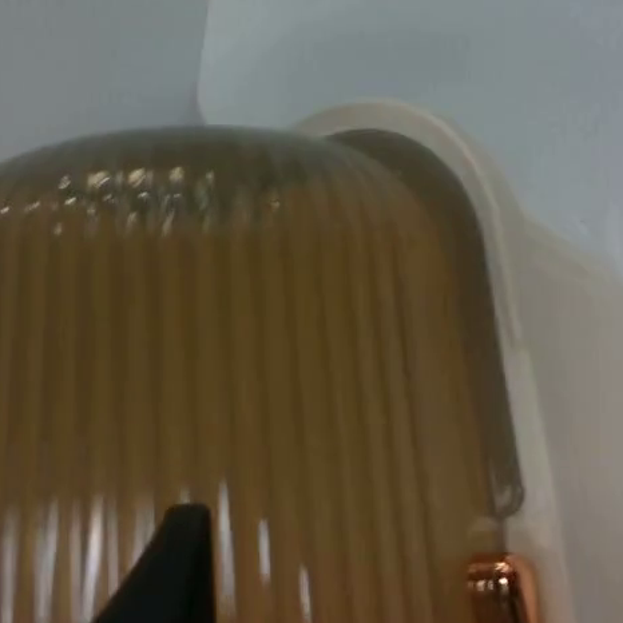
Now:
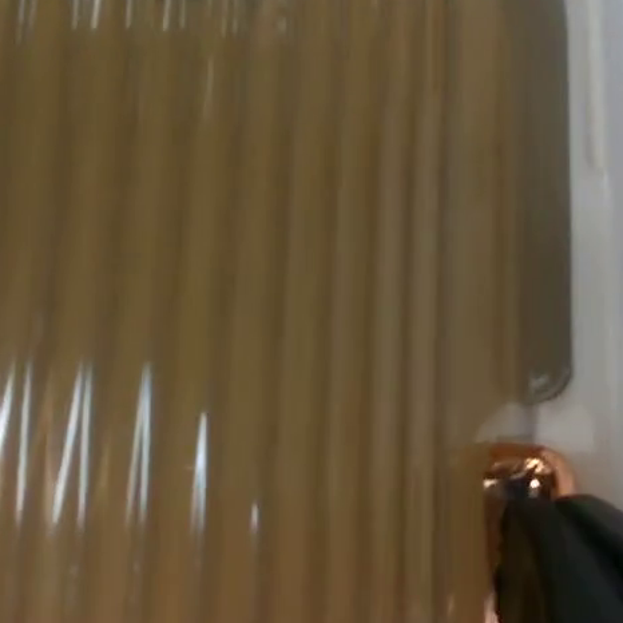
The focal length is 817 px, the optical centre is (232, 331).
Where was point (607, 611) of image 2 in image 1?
on the gripper
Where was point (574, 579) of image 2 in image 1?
on the gripper
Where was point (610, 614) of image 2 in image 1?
on the gripper
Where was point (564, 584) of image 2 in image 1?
on the gripper
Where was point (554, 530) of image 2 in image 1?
on the gripper
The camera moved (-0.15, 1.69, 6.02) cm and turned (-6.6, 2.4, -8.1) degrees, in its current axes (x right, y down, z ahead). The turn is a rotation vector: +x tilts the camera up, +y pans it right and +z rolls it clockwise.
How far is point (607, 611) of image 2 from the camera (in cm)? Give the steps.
Match in image 1: it moves with the camera, so can't triangulate
Depth by eye ≈ 8.4 cm
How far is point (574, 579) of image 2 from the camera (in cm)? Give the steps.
Match in image 1: it moves with the camera, so can't triangulate
Depth by eye ≈ 9.1 cm
